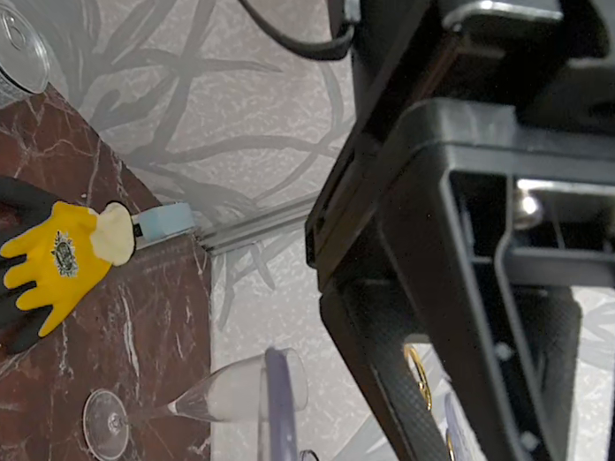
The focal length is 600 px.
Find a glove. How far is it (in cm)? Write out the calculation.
Location: (59, 252)
Edges: (17, 354), (55, 196)
Span in pixels = √((55 - 17)² + (354 - 196)²) = 163 px
Real span ≈ 14.9 cm
Distance = focal length × real span / span in pixels = 600 × 14.9 / 163 = 54.8 cm
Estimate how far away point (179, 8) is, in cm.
67.8
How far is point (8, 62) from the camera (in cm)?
51.5
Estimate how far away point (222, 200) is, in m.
0.934
